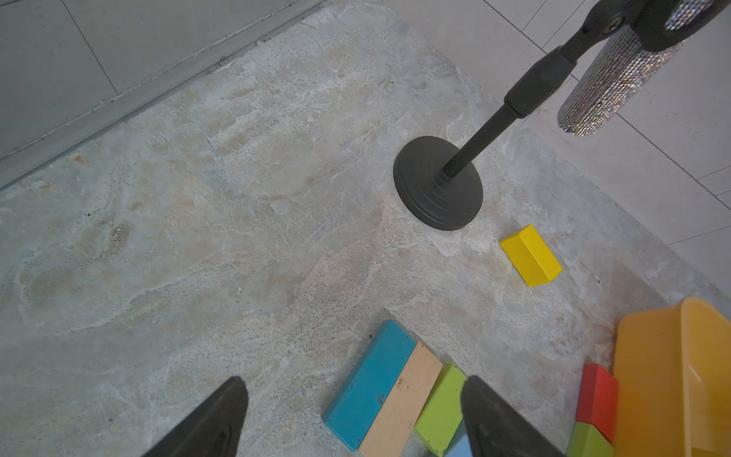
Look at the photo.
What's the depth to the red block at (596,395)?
About 25.2 cm.
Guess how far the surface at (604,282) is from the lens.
About 33.1 cm.
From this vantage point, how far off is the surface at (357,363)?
About 20.4 cm.
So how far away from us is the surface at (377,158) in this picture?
About 28.5 cm.
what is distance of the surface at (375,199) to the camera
About 26.5 cm.
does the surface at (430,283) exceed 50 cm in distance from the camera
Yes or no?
No.
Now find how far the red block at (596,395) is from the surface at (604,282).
About 14.8 cm.
